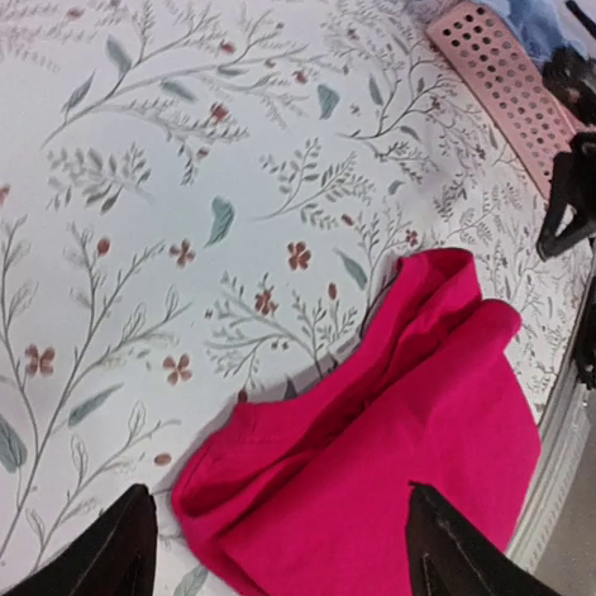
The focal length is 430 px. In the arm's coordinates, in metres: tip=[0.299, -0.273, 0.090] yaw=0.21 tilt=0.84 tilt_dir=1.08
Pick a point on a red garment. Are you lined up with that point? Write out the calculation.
Red garment: at (292, 499)
Going straight down, the gripper lands at: (146, 436)
Gap right in the picture ≈ 0.060 m
Gap up in the picture ≈ -0.031 m
Picture right, in the arm's axes = (cos(yaw), sin(yaw)) = (cos(0.21), sin(0.21)) = (0.978, 0.208)
Picture up, in the arm's axes = (-sin(yaw), cos(yaw)) = (-0.208, 0.978)
Move = gap right × picture right + gap up × picture up = 0.060 × (0.978, 0.208) + (-0.031) × (-0.208, 0.978) = (0.065, -0.018) m
Target = tip + move = (0.299, -0.273) + (0.065, -0.018) = (0.364, -0.291) m
Length of the move = √(0.065² + (-0.018)²) = 0.067 m
Lined up (within 0.02 m)? 0.067 ≥ 0.02, so no
